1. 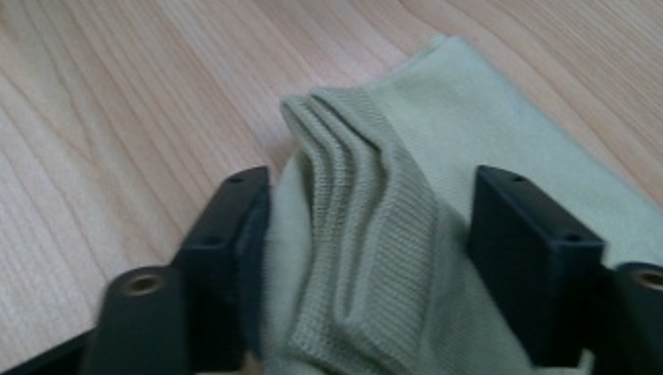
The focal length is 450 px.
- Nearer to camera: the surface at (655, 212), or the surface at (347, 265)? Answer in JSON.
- {"answer": "surface at (347, 265)"}
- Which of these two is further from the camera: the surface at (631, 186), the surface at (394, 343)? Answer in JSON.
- {"answer": "surface at (631, 186)"}
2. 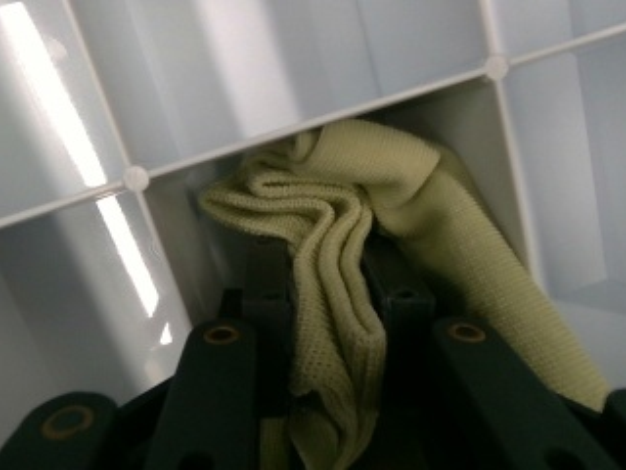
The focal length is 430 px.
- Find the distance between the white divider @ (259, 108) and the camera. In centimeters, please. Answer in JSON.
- {"answer_cm": 11.5}
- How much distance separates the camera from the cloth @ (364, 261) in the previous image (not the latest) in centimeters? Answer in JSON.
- {"answer_cm": 8.6}
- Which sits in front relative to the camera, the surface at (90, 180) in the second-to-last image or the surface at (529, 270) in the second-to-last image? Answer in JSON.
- {"answer": "surface at (529, 270) in the second-to-last image"}
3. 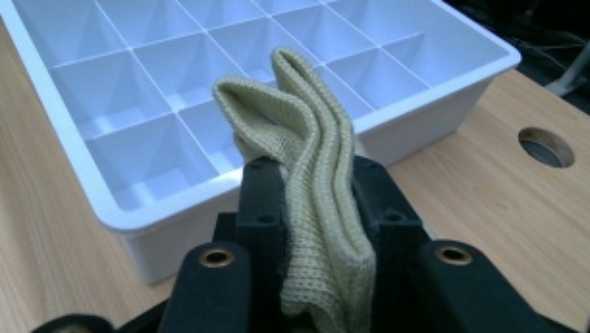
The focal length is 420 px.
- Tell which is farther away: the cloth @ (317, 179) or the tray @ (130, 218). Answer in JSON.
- {"answer": "tray"}
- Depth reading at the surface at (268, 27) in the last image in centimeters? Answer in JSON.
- {"answer_cm": 34.6}
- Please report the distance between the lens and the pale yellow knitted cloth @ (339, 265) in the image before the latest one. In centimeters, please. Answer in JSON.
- {"answer_cm": 8.1}
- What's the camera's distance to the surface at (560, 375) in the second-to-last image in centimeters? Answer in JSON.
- {"answer_cm": 6.7}
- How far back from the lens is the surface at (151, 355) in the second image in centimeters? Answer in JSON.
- {"answer_cm": 12.3}
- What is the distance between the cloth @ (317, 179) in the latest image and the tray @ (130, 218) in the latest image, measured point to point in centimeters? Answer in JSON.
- {"answer_cm": 10.9}
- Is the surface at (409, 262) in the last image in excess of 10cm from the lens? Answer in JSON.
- {"answer": false}
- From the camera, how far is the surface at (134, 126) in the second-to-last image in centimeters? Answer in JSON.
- {"answer_cm": 11.0}
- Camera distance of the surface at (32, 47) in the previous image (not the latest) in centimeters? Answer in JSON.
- {"answer_cm": 10.3}
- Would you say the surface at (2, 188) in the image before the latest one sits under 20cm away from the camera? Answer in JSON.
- {"answer": true}
